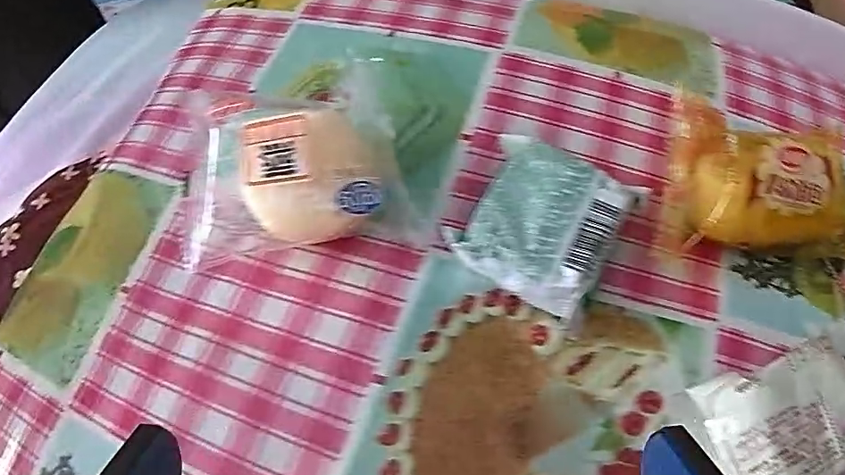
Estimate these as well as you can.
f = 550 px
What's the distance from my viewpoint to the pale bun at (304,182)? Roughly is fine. 21 cm
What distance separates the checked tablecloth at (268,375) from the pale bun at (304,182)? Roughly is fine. 8 cm
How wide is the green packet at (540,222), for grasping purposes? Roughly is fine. 5 cm
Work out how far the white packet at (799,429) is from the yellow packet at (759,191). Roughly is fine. 9 cm
